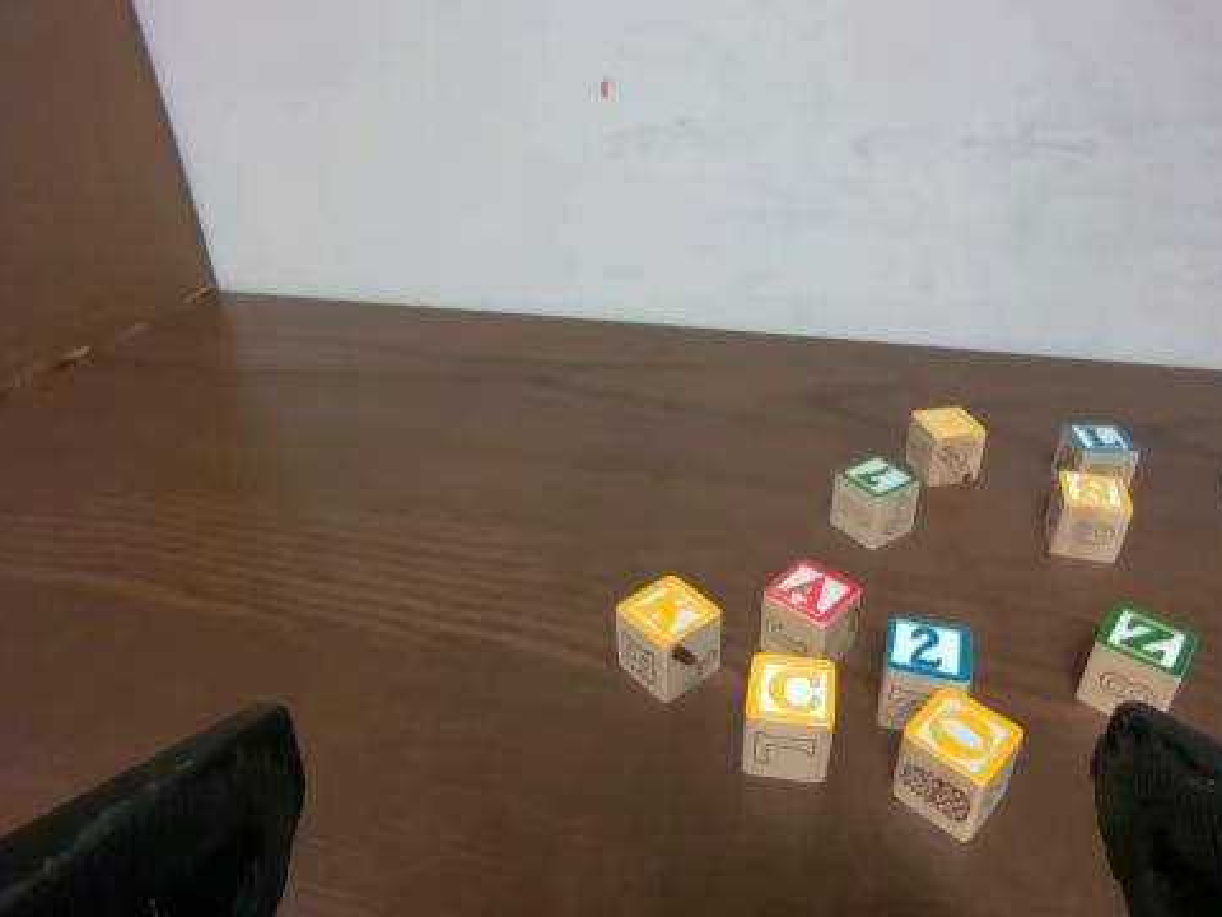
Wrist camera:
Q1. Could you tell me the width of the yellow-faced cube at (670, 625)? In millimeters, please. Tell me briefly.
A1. Close to 42 mm.

